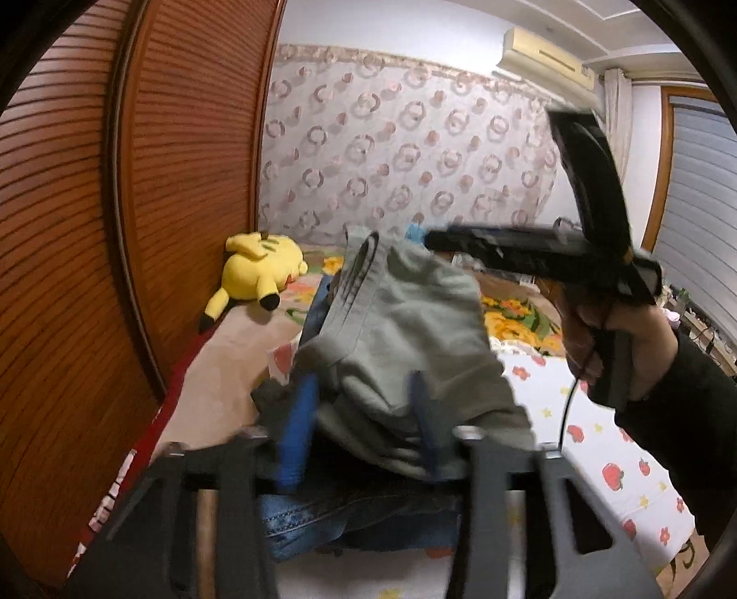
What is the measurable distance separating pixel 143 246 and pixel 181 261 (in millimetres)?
168

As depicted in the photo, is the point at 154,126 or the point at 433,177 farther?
the point at 433,177

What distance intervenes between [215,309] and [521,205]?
2.086 metres

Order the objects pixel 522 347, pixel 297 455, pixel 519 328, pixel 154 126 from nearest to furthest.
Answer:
1. pixel 297 455
2. pixel 154 126
3. pixel 522 347
4. pixel 519 328

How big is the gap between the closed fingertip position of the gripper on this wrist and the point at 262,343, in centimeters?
62.8

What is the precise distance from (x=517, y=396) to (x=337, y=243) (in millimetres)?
1883

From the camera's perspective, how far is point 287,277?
3.113ft

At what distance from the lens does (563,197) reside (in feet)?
5.672

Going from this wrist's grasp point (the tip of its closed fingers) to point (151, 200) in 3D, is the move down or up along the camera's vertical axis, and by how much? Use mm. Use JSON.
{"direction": "up", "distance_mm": 274}

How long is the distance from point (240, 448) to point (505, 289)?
4.955ft

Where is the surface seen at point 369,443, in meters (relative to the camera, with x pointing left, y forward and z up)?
(-0.004, 0.132, -0.067)

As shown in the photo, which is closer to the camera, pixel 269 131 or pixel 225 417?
pixel 225 417

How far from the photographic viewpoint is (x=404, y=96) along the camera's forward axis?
4.968ft

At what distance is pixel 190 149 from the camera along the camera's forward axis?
547 mm

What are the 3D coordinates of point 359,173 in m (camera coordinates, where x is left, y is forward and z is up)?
(0.017, 1.812, 0.944)

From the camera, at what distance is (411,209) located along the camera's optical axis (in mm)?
1927

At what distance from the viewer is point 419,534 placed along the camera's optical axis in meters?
0.137

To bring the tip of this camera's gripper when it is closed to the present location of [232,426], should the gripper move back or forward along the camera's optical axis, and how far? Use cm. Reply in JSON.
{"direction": "forward", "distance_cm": 33.4}

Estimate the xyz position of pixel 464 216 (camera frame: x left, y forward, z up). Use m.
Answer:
(-0.745, 1.913, 0.687)

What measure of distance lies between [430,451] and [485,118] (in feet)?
7.157

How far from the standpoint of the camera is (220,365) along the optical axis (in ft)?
1.980

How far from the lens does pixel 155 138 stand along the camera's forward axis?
0.403m

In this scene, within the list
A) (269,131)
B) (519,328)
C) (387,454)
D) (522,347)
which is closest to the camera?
(387,454)

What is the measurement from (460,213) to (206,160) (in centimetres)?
173.9

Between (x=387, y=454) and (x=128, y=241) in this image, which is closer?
(x=387, y=454)

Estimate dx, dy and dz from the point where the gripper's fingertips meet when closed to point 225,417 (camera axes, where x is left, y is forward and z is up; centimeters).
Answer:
(26.3, 34.9, -17.2)

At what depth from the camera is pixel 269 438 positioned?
0.074 metres
